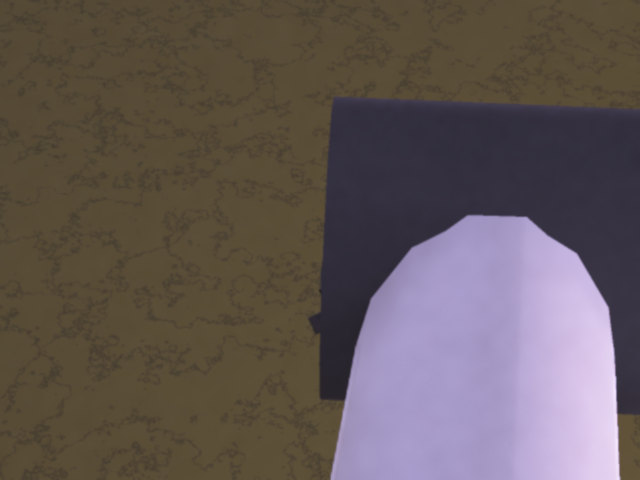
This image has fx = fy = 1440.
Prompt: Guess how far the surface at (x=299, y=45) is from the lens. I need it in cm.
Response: 241

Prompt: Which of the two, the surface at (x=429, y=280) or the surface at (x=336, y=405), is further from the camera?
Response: surface at (x=336, y=405)

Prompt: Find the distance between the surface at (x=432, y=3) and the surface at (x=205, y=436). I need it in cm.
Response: 103

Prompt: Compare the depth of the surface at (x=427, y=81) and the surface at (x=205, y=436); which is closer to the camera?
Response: surface at (x=205, y=436)

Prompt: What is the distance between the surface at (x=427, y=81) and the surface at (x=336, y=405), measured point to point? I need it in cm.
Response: 71

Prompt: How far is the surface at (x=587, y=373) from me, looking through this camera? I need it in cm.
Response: 42

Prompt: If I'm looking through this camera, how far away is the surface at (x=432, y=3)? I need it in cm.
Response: 251

